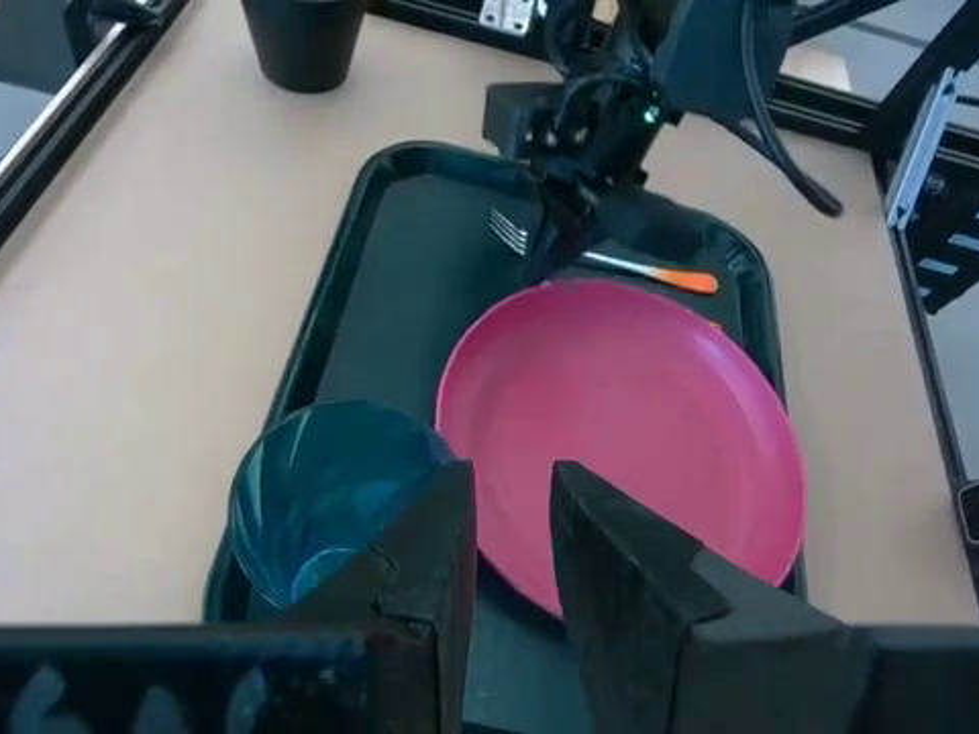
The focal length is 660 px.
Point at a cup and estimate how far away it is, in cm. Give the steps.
Position in the image: (300, 29)
Edge pixels: (255, 46), (353, 46)
Size in the image = 353 - 255 = 98 px
Actual size ≈ 9.2 cm
Depth = focal length · actual size / size in the image = 660 · 9.2 / 98 = 62.0 cm
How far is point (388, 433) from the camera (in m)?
0.287
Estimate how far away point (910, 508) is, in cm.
50.3
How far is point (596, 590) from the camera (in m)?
0.080
